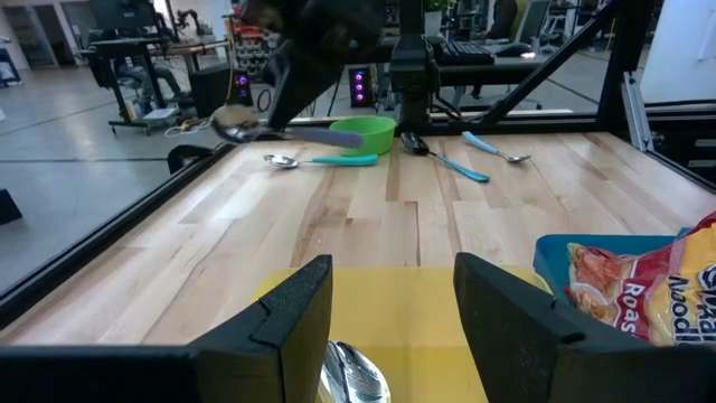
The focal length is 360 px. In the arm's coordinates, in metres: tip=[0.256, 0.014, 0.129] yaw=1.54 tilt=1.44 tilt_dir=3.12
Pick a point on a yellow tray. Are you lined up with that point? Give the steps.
Yellow tray: at (394, 317)
Going straight down, the gripper lands: below the picture
Error right in the picture ~ 0.005 m
Error up in the picture ~ 0.118 m
Picture right, in the arm's axes = (cos(yaw), sin(yaw)) = (cos(1.54), sin(1.54)) = (0.031, 1.000)
Picture up, in the arm's axes = (-sin(yaw), cos(yaw)) = (-1.000, 0.031)
Move = error right * picture right + error up * picture up = 0.005 * (0.031, 1.000) + 0.118 * (-1.000, 0.031) = (-0.118, 0.009) m
New position = tip + move = (0.256, 0.014) + (-0.118, 0.009) = (0.138, 0.023) m
Distance to move = sqrt((-0.118)**2 + 0.009**2) = 0.118 m
Lined up (within 0.02 m)? 0.118 >= 0.02, so no
